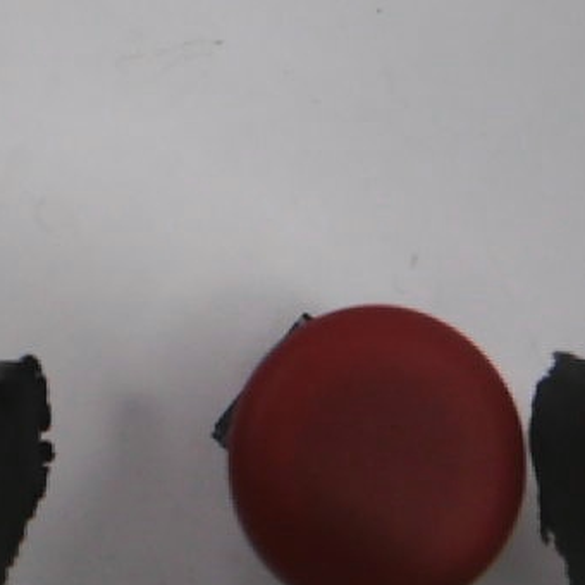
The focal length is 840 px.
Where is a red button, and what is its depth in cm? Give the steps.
Location: (375, 441)
Edge pixels: (269, 354), (483, 568)
Size in pixels = sqrt((483 - 269)^2 + (568 - 354)^2) = 303 px
Real size: about 3.8 cm
Depth = focal length * real size / size in pixels = 840 * 3.8 / 303 = 10.5 cm
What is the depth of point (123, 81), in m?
0.195
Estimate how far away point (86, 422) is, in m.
0.179
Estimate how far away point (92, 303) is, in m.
0.185
